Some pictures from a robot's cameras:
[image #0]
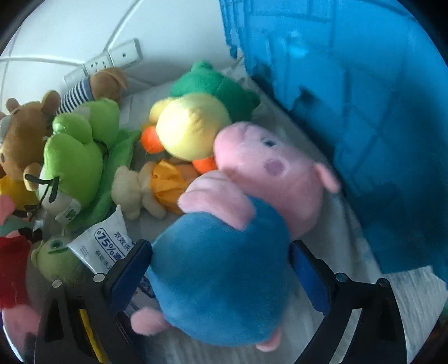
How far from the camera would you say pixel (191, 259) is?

8.7 cm

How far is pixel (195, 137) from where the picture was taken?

14.5 cm

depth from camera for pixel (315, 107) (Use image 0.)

13.0 cm

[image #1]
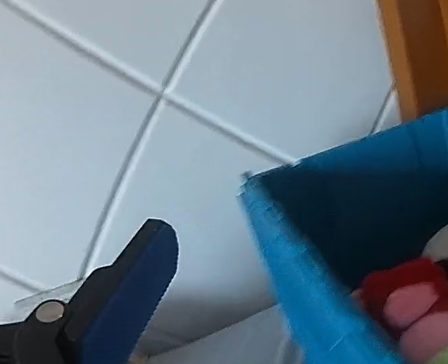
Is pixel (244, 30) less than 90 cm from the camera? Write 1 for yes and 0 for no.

1

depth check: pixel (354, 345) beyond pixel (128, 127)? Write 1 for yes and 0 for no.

0

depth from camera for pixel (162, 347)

79.9 cm

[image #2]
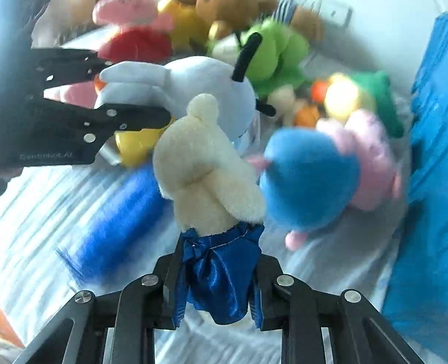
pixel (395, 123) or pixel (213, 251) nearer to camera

pixel (213, 251)

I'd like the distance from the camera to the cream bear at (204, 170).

9.6 cm

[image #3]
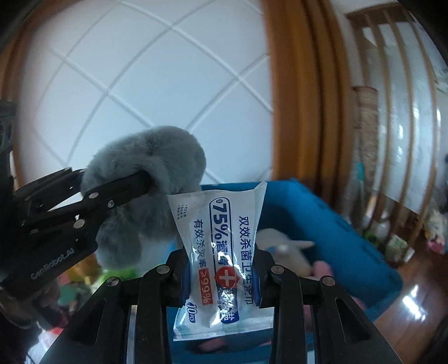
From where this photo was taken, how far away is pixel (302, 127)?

66.6 cm

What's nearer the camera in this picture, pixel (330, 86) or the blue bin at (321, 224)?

the blue bin at (321, 224)

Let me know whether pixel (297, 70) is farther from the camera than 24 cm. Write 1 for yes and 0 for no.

1

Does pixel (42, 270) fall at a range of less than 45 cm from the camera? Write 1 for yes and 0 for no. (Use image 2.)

1

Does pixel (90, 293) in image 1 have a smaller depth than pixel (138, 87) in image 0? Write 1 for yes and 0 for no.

1

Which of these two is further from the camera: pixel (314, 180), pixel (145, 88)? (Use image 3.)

pixel (314, 180)

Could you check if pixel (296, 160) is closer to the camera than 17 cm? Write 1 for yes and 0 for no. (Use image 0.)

1

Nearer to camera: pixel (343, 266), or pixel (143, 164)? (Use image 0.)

pixel (343, 266)

